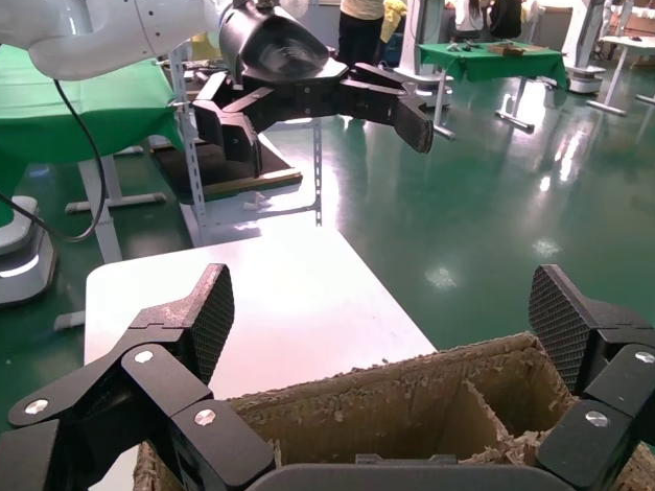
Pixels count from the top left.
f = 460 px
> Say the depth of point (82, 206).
~261.2 cm
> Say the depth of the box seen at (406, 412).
~46.3 cm
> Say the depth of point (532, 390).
~48.2 cm
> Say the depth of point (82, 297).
~198.2 cm
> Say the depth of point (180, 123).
~149.5 cm
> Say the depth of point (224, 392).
~76.6 cm
